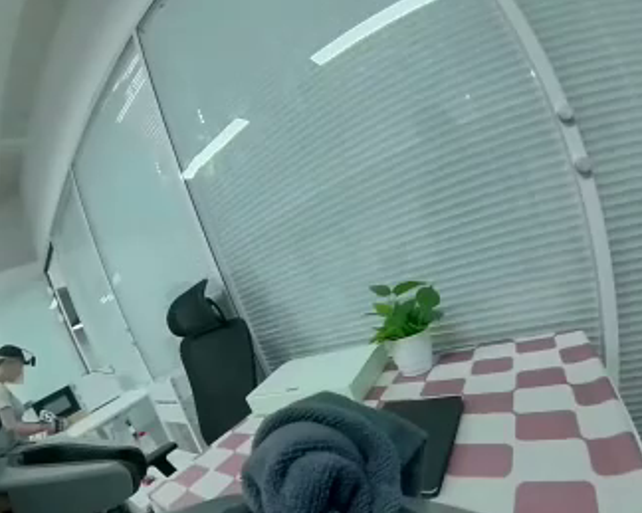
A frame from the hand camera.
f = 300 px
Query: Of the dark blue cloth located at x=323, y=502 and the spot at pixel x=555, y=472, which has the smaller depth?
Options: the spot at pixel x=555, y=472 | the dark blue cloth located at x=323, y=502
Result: the dark blue cloth located at x=323, y=502
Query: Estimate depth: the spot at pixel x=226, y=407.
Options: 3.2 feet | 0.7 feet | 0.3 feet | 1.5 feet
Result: 3.2 feet
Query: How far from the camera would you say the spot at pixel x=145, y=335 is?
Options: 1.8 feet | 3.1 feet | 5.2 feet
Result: 5.2 feet
